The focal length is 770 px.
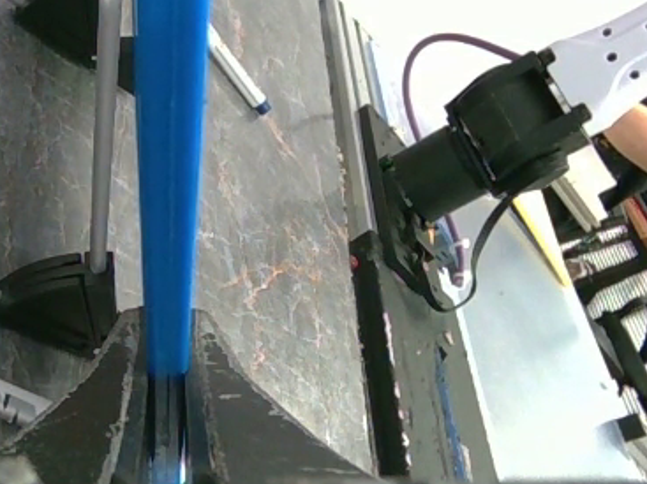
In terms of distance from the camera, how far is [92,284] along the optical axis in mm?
230

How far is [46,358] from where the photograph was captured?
9.38 inches

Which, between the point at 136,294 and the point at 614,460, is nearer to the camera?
the point at 136,294

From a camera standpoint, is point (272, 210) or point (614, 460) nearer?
point (272, 210)

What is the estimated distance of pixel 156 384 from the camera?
0.340ft

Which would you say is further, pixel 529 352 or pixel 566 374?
pixel 566 374

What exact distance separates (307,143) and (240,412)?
1.518 feet

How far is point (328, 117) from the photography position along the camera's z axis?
0.615 metres

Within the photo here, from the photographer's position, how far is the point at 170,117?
7.1cm

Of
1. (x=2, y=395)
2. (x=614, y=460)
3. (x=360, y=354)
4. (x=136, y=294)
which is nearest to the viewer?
(x=2, y=395)

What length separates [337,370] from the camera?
41.4cm

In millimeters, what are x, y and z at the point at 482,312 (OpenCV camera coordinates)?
(133, 61, 704)

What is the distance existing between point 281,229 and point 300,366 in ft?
0.294

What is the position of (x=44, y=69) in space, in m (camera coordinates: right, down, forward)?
(-0.120, -0.075, 0.313)

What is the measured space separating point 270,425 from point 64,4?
0.268m

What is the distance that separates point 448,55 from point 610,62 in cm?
39.1

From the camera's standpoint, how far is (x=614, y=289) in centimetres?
399.2

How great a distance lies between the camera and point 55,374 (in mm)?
238

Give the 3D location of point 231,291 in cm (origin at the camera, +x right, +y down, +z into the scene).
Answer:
(-4.4, 2.3, 35.8)

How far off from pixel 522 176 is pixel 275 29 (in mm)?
219

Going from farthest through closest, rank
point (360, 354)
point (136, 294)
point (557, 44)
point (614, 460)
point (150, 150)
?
point (614, 460), point (557, 44), point (360, 354), point (136, 294), point (150, 150)

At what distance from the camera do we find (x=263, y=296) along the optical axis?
0.383m

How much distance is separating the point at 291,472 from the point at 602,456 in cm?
81.3
